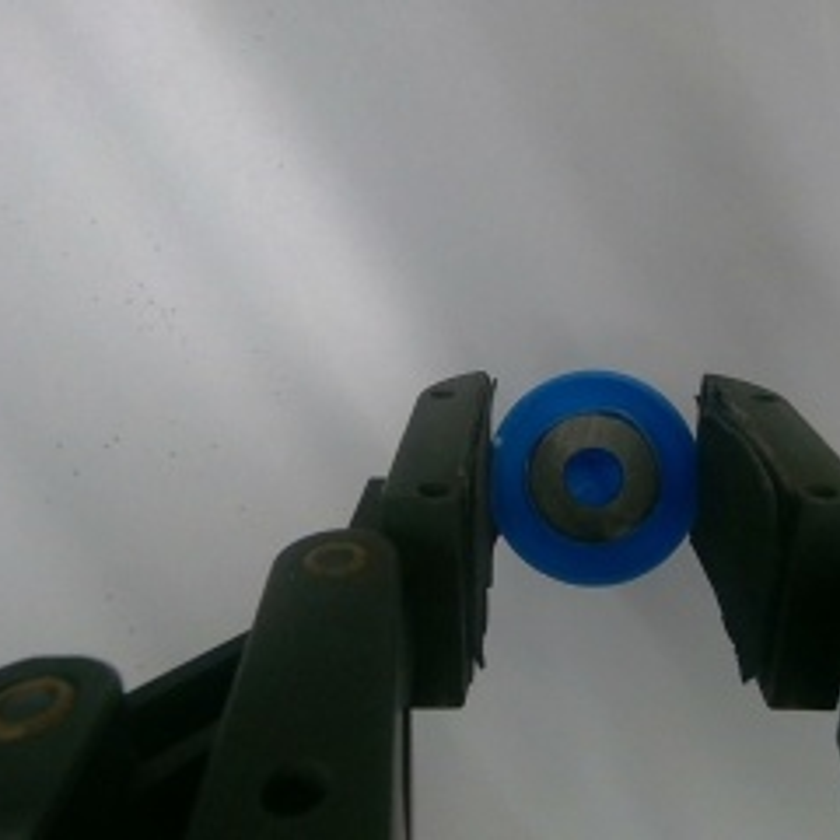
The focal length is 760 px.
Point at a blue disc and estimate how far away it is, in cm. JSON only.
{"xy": [589, 561], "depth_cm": 8.8}
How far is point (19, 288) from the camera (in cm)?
15.0
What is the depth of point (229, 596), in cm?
15.2
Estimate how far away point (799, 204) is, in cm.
15.4
